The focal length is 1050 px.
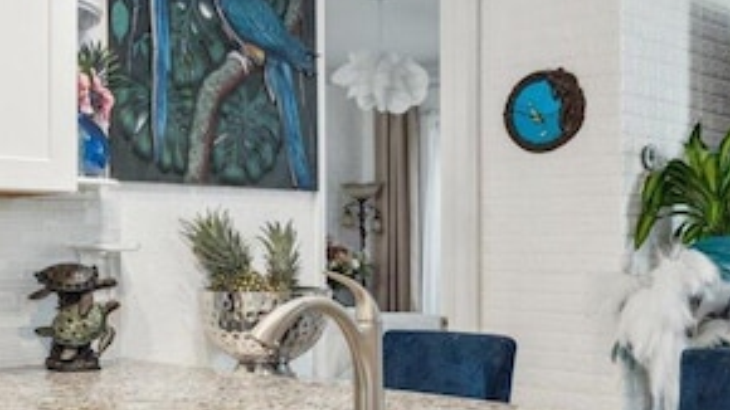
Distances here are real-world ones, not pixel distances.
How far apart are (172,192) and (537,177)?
1.75m

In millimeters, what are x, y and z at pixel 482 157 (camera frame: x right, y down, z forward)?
(482, -198, 4573)

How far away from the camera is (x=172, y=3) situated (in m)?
3.23

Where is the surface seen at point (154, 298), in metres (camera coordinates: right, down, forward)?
(-0.63, 0.28, 3.10)

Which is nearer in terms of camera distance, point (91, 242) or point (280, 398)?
point (280, 398)

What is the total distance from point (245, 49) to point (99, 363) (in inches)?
47.7

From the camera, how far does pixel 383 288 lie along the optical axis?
936cm

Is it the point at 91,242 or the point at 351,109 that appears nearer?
the point at 91,242

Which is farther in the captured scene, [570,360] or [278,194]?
[570,360]

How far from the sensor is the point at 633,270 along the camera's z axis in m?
4.27

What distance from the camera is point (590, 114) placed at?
4.26m

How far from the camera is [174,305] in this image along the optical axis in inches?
124

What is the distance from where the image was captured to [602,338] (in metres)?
4.15

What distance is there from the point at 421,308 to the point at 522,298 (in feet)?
15.6

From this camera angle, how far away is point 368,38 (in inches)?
318

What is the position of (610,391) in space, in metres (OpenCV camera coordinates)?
(0.91, 0.70, 4.09)

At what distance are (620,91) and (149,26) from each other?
191 cm

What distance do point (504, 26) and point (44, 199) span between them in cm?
234

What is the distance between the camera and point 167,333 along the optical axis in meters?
3.13

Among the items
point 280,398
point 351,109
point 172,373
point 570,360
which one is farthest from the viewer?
point 351,109

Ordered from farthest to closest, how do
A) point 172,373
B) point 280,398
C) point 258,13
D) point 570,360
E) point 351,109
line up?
point 351,109, point 570,360, point 258,13, point 172,373, point 280,398

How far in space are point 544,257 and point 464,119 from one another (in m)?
0.69

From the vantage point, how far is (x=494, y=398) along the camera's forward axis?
8.72 ft
